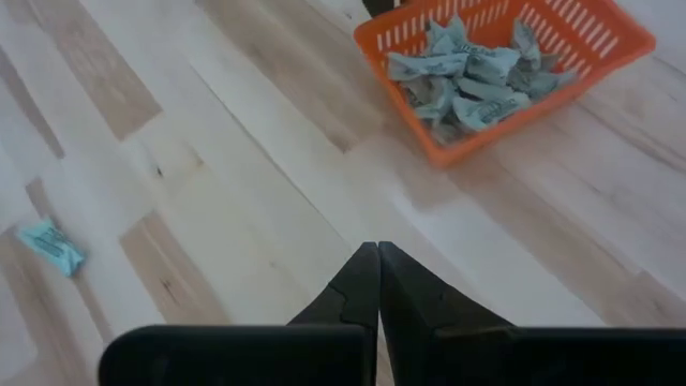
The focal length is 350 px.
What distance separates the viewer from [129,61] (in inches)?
13.03

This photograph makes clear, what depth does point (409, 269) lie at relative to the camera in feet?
0.277

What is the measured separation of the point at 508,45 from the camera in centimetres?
27.5

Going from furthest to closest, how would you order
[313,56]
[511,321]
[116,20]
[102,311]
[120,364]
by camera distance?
[116,20] → [313,56] → [102,311] → [511,321] → [120,364]

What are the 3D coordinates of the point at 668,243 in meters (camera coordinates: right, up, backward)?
(0.210, -0.031, -0.224)

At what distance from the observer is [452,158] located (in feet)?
0.694

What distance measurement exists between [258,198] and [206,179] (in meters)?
0.049

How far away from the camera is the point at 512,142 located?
25.8 cm

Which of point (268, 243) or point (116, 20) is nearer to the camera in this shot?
point (268, 243)

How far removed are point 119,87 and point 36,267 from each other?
0.554 feet

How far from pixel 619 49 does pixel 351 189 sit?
7.90 inches

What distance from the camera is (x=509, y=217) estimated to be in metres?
0.242

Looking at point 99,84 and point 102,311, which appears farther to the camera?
point 99,84

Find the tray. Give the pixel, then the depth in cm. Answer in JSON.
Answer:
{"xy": [611, 43], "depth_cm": 22.9}

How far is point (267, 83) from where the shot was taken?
302 mm

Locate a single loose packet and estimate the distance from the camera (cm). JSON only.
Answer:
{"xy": [53, 247], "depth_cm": 27.0}

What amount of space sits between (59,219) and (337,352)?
1.124 ft

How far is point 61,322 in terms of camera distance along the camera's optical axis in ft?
0.847

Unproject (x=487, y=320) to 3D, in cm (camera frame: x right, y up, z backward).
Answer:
(2.5, -2.2, -6.1)
